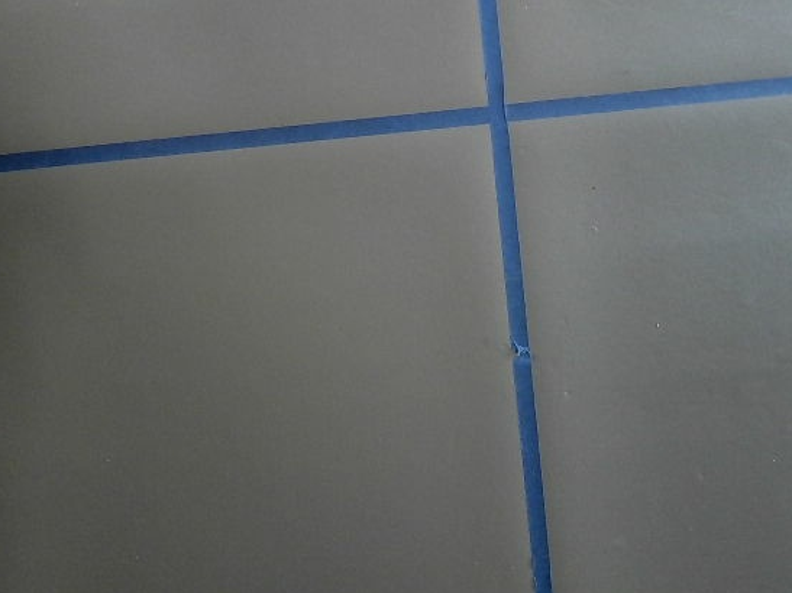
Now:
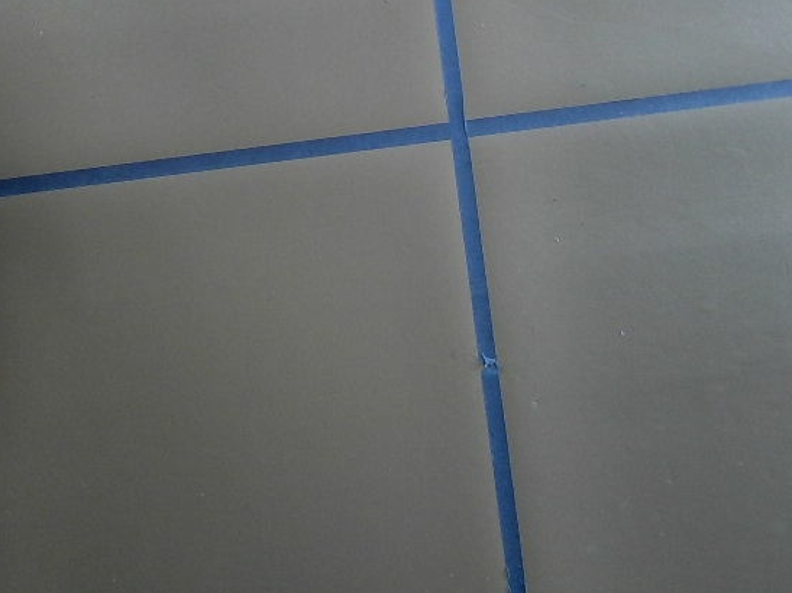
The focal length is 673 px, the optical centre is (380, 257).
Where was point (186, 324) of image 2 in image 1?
[216, 303]
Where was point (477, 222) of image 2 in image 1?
[513, 208]
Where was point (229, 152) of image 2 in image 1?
[264, 130]
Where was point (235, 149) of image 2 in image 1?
[270, 128]
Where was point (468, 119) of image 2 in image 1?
[508, 103]
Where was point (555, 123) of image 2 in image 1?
[596, 110]
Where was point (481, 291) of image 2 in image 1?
[515, 279]
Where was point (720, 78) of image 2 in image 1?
[767, 69]
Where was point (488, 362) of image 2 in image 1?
[521, 350]
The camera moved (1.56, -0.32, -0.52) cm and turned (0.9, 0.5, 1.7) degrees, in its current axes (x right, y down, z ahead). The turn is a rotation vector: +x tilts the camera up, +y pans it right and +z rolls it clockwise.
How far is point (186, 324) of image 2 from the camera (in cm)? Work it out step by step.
Match in image 1: (216, 303)
Lens distortion: small
Corrected for the turn = (216, 303) rotated by (-0.9, -0.5, -1.7) degrees = (211, 319)
Disparity in x = 211 - 186 = 25 px
Pixels from centre = 211 - 380 = -169 px
Depth = (focal length * move right - pixels from centre * move ahead) / disparity = (673 * 1.56 - (-169) * (-0.52)) / 25 = (1049.88 - 87.88) / 25 = 962 / 25 = 38.5 cm
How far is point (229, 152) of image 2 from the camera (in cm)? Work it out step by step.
Match in image 1: (264, 130)
Lens distortion: small
Corrected for the turn = (264, 130) rotated by (-0.9, -0.5, -1.7) degrees = (255, 144)
Disparity in x = 255 - 229 = 26 px
Pixels from centre = 255 - 380 = -125 px
Depth = (focal length * move right - pixels from centre * move ahead) / disparity = (673 * 1.56 - (-125) * (-0.52)) / 26 = (1049.88 - 65) / 26 = 984.88 / 26 = 37.9 cm
